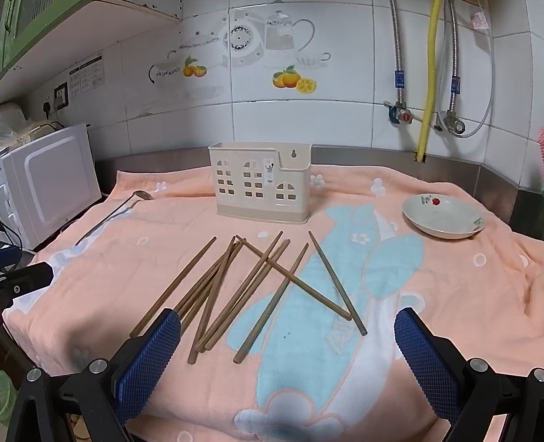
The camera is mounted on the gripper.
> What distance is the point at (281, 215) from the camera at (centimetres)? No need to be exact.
Roughly 50 centimetres.
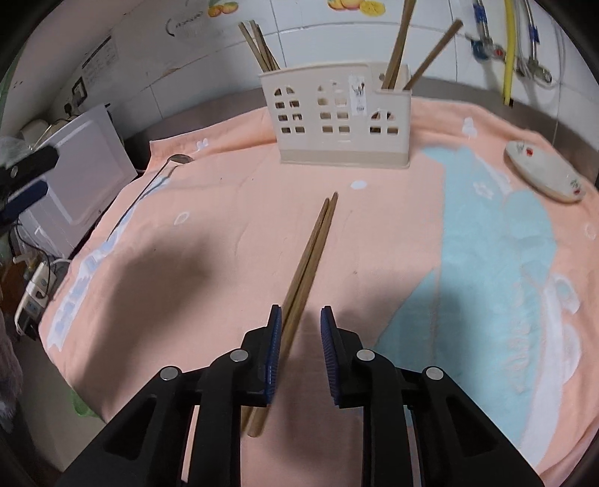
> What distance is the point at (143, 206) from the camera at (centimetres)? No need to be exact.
Roughly 32 centimetres.
